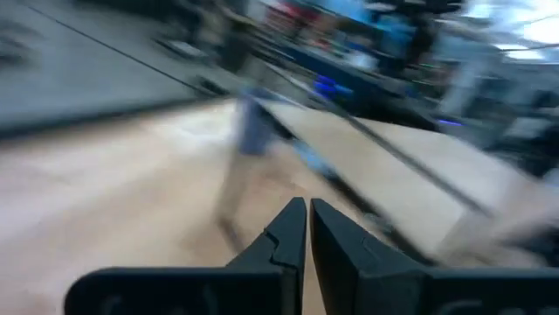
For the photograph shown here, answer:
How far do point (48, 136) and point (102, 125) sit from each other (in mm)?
65

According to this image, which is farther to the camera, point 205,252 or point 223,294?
point 205,252

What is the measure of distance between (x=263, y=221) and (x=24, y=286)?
19.1 centimetres

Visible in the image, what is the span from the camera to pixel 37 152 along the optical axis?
30.8cm

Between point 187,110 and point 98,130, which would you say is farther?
point 187,110

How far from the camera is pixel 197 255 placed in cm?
24.6

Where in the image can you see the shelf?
(402, 164)

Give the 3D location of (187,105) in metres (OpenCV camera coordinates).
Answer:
(-0.169, -0.098, 0.506)

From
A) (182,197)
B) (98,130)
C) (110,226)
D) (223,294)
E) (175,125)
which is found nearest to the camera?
(223,294)

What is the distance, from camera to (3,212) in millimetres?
236

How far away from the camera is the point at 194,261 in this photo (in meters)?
0.240

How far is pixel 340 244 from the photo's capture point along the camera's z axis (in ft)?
0.222

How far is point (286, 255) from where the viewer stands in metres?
0.063

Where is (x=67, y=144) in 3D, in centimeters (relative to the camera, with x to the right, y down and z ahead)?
(-25.5, -1.8, 33.3)

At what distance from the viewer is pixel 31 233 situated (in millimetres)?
226

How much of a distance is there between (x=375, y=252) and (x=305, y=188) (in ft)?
1.016

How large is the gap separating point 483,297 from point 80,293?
0.166 feet

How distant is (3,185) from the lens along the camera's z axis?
0.259 m
